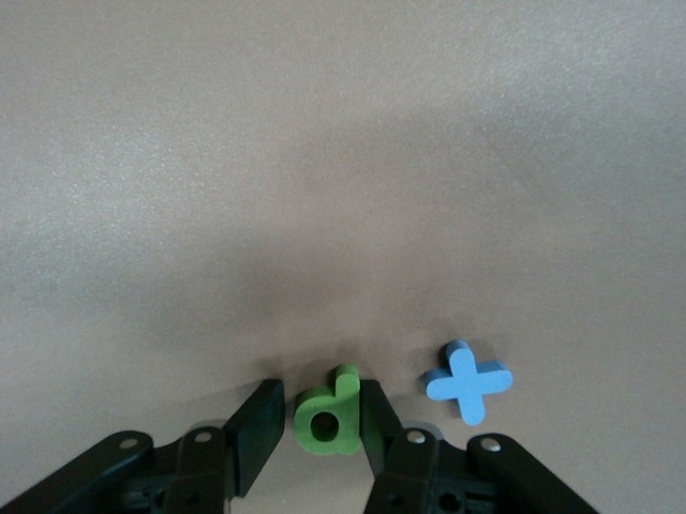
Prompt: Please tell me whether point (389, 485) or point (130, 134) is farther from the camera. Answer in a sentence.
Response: Point (130, 134) is farther.

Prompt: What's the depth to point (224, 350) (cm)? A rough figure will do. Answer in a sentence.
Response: I'd estimate 15 centimetres.

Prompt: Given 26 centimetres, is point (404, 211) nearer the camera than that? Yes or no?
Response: yes

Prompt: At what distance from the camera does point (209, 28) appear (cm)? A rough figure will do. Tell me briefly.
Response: About 13 centimetres from the camera.

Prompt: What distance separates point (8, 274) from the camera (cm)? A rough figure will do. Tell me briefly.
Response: 15 centimetres, roughly.

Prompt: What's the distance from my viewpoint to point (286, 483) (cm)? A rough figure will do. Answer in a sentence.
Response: The camera is 16 centimetres from point (286, 483).

